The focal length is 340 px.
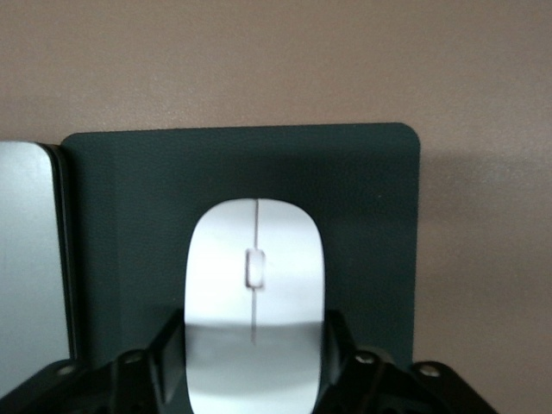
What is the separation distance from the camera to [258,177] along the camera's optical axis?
0.151m

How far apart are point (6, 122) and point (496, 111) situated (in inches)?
8.62

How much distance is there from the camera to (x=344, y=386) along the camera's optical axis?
0.305 ft

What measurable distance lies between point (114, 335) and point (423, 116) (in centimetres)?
17.8

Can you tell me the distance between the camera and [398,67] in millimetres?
146

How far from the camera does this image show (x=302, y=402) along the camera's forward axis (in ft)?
0.468

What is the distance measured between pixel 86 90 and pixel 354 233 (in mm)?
136

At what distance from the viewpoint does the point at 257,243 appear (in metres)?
0.138

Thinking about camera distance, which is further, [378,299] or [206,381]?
[378,299]

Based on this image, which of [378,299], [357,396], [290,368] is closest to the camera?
[357,396]

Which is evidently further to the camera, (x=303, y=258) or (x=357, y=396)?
(x=303, y=258)

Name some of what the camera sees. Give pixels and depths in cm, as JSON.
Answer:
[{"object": "white mouse", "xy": [254, 276], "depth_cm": 13.7}]

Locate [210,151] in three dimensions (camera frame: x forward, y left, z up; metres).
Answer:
(0.149, 0.031, 0.027)

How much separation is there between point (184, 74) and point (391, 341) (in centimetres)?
15.7

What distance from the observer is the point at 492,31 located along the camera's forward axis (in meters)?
0.144

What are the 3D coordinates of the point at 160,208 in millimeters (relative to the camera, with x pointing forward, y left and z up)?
(153, 54, 1)

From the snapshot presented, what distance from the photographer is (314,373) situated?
0.140m

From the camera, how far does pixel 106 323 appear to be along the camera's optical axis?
0.525 feet
